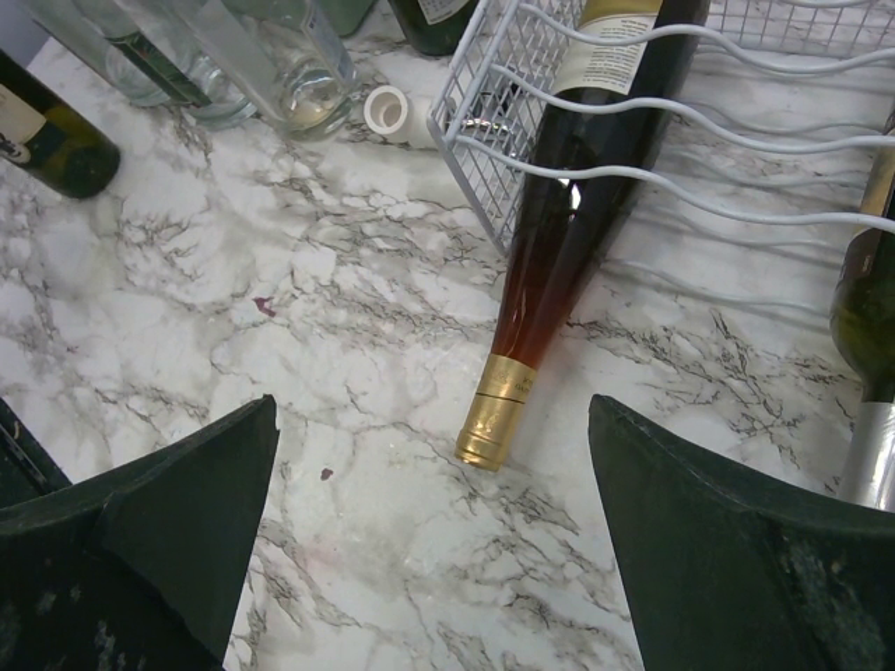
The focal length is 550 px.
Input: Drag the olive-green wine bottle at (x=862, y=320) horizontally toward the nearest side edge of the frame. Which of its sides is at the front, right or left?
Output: Right.
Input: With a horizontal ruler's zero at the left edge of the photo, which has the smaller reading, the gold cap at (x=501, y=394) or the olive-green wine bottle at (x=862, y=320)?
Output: The gold cap.
